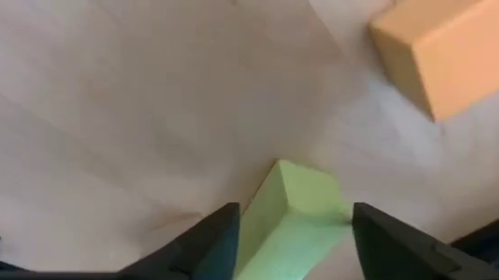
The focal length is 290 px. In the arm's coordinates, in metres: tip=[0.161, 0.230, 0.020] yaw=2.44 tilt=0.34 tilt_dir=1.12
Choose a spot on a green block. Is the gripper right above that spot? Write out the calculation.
Green block: at (289, 234)
Going straight down, the gripper lands at: (296, 212)
Offset right in the picture ≈ -0.003 m
Offset up in the picture ≈ -0.006 m
Picture right, in the arm's axes = (cos(yaw), sin(yaw)) = (cos(2.44), sin(2.44)) = (-0.764, 0.645)
Picture up, in the arm's axes = (-sin(yaw), cos(yaw)) = (-0.645, -0.764)
Move = offset right × picture right + offset up × picture up = -0.003 × (-0.764, 0.645) + (-0.006) × (-0.645, -0.764) = (0.006, 0.003) m
Target = tip + move = (0.161, 0.230) + (0.006, 0.003) = (0.167, 0.233) m
Length of the move = √(0.006² + 0.003²) = 0.007 m
Lined up (within 0.02 m)? 0.007 < 0.02, so yes
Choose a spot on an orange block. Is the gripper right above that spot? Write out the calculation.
Orange block: at (455, 49)
Going straight down, the gripper lands at: (296, 212)
Offset right in the picture ≈ 0.038 m
Offset up in the picture ≈ 0.059 m
Picture right, in the arm's axes = (cos(yaw), sin(yaw)) = (cos(2.44), sin(2.44)) = (-0.764, 0.645)
Picture up, in the arm's axes = (-sin(yaw), cos(yaw)) = (-0.645, -0.764)
Move = offset right × picture right + offset up × picture up = 0.038 × (-0.764, 0.645) + 0.059 × (-0.645, -0.764) = (-0.067, -0.021) m
Target = tip + move = (0.161, 0.230) + (-0.067, -0.021) = (0.094, 0.209) m
Length of the move = √((-0.067)² + (-0.021)²) = 0.070 m
Lined up (within 0.02 m)? 0.070 ≥ 0.02, so no
